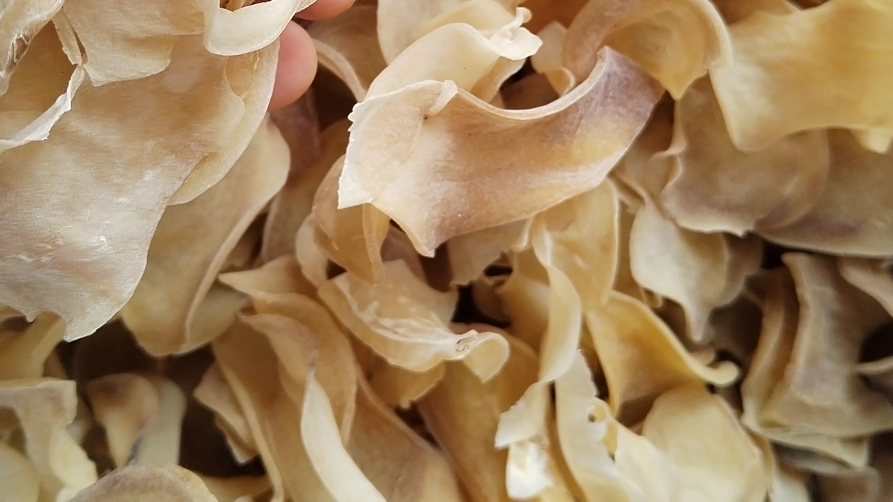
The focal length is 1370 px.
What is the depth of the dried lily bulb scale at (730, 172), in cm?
28.0
